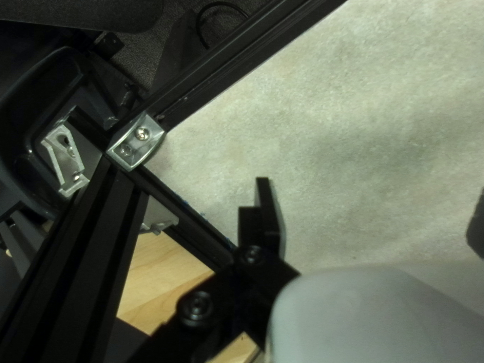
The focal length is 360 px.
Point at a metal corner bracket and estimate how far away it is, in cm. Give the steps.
Position in the image: (137, 140)
Edge pixels: (116, 161), (155, 121)
Size in the image = √((155 - 116)² + (161 - 121)²) = 56 px
True size ≈ 3.5 cm
Depth = focal length · true size / size in the image = 360 · 3.5 / 56 = 22.5 cm
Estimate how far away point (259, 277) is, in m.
0.098
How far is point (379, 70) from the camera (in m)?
0.208
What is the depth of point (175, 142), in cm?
23.6
